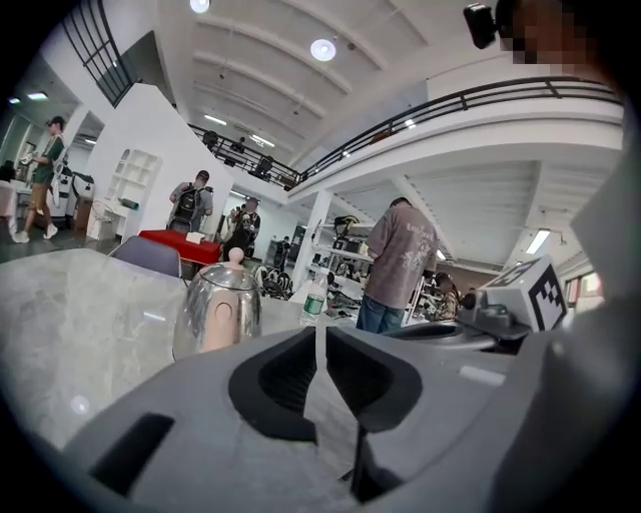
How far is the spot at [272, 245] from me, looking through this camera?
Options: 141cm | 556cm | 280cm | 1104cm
556cm

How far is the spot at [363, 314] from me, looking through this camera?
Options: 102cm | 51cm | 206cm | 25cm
102cm

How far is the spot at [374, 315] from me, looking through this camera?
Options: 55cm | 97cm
97cm

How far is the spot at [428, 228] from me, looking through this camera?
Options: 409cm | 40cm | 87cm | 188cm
87cm

